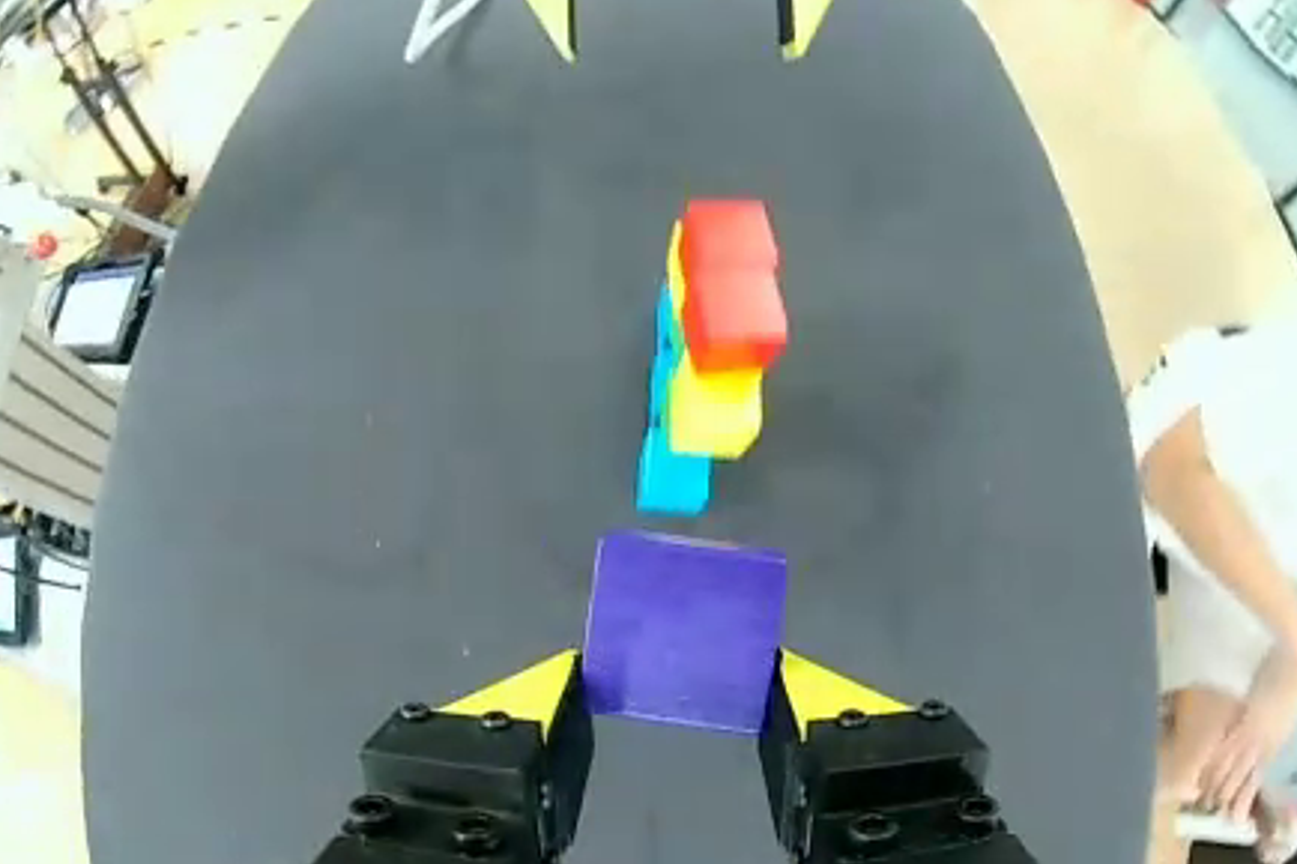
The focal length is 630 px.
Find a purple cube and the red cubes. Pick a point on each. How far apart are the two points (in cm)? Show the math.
Purple cube: pixel (685, 626), depth ≈ 8.8 cm
Red cubes: pixel (733, 279), depth ≈ 22.2 cm
Difference in the image plane ≈ 8.3 cm
Depth difference = 22.2 - 8.8 = 13.4 cm
Straight-line distance = √(difference in the image plane² + depth difference²) = √(8.3² + 13.4²) = 15.8 cm
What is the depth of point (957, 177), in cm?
43.4
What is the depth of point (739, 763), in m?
0.273
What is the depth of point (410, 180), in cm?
35.1
